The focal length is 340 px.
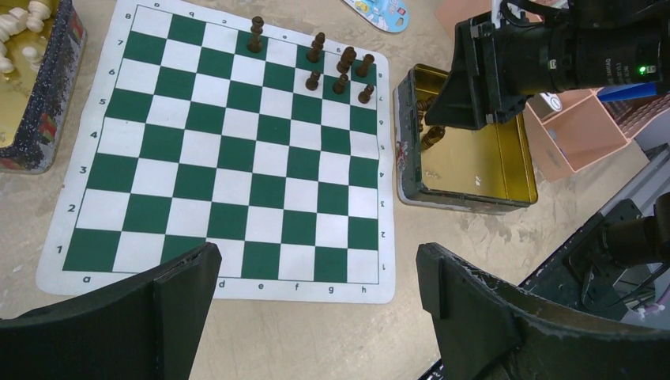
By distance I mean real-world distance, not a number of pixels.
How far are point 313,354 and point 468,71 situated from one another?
30.8cm

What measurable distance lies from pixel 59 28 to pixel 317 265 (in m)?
0.323

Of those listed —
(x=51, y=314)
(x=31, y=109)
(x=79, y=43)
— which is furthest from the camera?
(x=79, y=43)

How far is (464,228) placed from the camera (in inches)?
17.30

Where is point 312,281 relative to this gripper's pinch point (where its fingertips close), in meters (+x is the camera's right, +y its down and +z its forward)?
(-0.021, 0.066, 0.206)

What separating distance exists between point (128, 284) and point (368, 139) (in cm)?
36.0

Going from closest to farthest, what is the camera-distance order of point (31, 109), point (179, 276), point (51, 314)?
point (51, 314), point (179, 276), point (31, 109)

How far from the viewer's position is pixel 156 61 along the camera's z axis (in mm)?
369

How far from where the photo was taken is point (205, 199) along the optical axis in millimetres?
343

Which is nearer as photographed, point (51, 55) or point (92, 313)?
point (92, 313)

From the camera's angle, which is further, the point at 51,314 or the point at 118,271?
the point at 118,271

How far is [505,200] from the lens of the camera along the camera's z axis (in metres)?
0.412

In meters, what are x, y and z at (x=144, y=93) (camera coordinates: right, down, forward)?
(-0.206, -0.106, 0.355)

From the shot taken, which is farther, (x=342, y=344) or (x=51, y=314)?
(x=342, y=344)

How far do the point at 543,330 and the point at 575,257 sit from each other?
1.672 feet

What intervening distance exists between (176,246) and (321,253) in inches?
5.63

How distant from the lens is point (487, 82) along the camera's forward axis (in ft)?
0.997

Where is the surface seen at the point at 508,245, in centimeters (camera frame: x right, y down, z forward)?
(22.6, 6.9, 45.5)

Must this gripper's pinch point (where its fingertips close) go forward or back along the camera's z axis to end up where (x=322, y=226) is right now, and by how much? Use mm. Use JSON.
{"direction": "forward", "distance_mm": 227}

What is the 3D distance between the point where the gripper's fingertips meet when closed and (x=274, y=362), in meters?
0.227

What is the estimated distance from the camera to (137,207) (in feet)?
1.053

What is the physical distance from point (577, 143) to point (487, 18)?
1.055ft

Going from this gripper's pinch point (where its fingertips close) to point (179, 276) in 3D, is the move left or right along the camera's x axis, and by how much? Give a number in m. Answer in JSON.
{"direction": "left", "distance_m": 0.044}

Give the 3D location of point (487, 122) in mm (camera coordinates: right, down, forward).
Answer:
(142, -68, 324)

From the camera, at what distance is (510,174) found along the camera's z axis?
1.541 ft

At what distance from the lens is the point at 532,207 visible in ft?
1.605

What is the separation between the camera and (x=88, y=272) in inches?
11.54
